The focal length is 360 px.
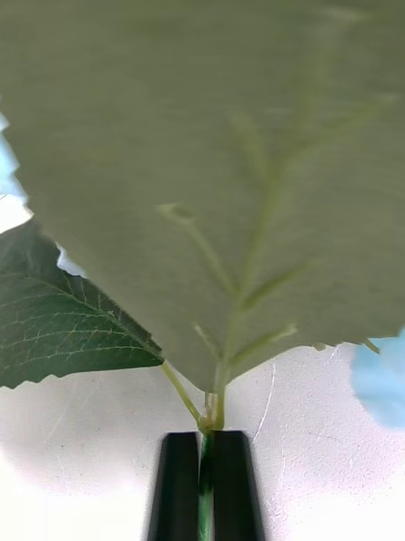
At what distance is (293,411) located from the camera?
12.4 cm

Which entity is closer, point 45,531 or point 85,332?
point 85,332

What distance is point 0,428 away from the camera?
14.3 centimetres

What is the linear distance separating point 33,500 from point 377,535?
0.394ft

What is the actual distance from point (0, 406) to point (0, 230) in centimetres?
7.8

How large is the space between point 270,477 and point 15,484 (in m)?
0.097

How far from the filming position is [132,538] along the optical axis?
12.4cm

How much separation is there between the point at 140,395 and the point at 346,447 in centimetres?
7.4

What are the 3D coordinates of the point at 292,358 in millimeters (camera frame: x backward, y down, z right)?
(-129, 31, 32)

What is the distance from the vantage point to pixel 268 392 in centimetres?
12.7

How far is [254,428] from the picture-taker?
12.5 cm

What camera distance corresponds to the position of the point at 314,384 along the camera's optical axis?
0.125 meters

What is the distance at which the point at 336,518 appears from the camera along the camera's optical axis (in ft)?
0.376

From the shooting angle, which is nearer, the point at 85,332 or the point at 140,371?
the point at 85,332

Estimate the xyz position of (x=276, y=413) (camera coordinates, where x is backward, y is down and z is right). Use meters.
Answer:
(-0.125, 0.050, 0.026)

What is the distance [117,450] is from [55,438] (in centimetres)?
2.6

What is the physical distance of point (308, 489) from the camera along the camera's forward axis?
118 millimetres

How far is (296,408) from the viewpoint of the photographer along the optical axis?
4.90 inches

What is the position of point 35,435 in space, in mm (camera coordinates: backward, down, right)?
(-140, 65, -66)

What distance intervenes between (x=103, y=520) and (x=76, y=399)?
0.043 meters
